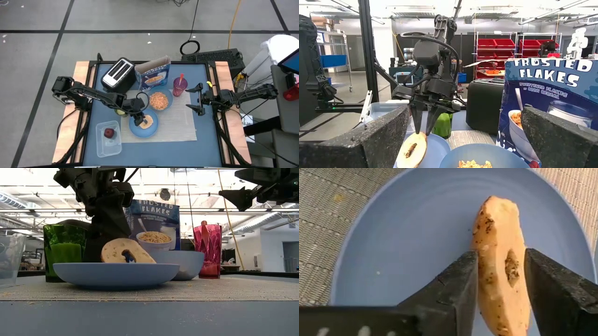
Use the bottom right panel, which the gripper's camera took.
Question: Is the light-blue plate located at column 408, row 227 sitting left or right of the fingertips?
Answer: left

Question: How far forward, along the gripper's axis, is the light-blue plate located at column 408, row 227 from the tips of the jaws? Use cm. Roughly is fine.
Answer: 6

